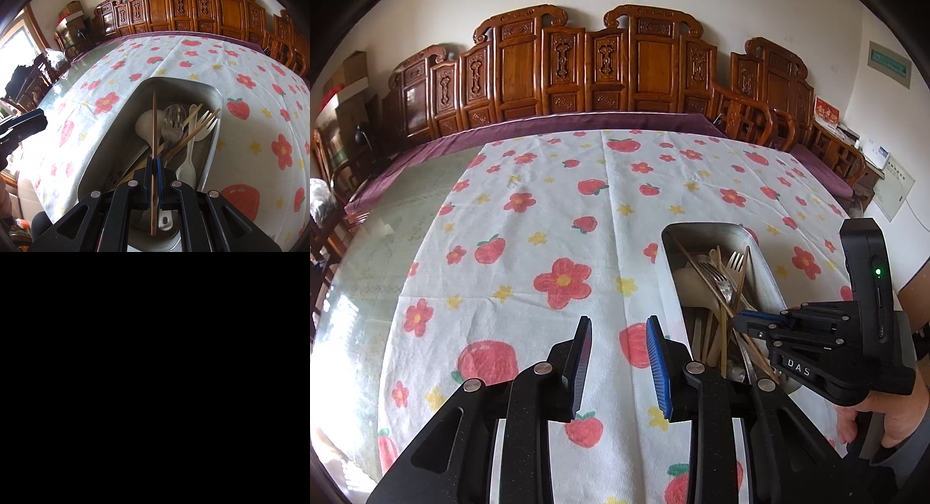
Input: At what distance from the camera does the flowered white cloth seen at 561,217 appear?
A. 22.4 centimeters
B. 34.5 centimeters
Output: B. 34.5 centimeters
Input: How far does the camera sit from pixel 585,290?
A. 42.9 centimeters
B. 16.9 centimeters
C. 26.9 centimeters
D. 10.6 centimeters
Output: C. 26.9 centimeters
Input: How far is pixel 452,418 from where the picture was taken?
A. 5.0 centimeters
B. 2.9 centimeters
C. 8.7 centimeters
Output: A. 5.0 centimeters
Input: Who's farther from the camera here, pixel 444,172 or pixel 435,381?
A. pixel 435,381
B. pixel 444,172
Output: B. pixel 444,172
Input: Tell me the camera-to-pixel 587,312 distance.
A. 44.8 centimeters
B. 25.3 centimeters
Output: B. 25.3 centimeters
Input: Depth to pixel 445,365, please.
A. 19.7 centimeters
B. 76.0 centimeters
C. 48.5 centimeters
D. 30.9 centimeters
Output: A. 19.7 centimeters
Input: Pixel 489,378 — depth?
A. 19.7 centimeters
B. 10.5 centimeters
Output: A. 19.7 centimeters
